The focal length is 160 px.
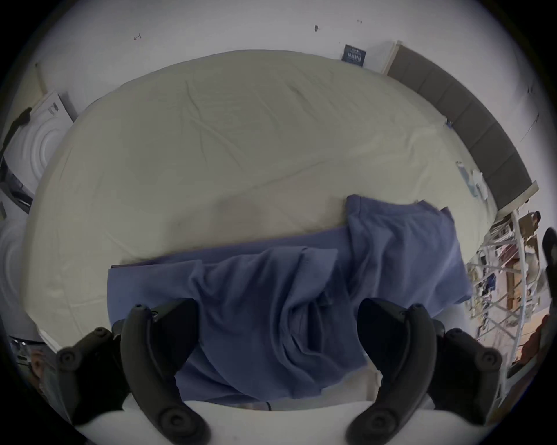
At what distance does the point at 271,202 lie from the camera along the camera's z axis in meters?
0.17

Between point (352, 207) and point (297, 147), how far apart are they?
0.349 feet

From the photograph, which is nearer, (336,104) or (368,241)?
(368,241)

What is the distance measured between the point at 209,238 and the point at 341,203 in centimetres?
14.7

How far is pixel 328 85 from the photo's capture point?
31.4cm

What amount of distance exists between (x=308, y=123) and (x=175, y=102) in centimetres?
26.5

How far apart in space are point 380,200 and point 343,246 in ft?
0.32

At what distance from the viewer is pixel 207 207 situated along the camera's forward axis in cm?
15.9

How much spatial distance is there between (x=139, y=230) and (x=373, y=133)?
40.1cm

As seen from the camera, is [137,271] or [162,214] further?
[162,214]

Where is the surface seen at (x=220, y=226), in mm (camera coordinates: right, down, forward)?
(-55, 3, 152)

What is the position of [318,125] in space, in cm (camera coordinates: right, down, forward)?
(6.4, -15.8, 23.1)

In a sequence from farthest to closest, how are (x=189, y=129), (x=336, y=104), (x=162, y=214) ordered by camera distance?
(x=336, y=104)
(x=189, y=129)
(x=162, y=214)

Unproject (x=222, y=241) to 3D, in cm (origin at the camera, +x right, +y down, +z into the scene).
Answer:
(-5.2, 1.7, 14.7)

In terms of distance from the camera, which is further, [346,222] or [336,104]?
[336,104]

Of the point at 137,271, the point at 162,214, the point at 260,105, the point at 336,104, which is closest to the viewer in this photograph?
the point at 137,271

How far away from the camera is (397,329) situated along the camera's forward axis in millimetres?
51

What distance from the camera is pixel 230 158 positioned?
0.607ft

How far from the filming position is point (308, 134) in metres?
0.22

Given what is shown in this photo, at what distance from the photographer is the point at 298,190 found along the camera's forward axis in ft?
0.59

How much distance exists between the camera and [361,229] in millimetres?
168

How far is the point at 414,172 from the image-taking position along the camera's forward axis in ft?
0.79
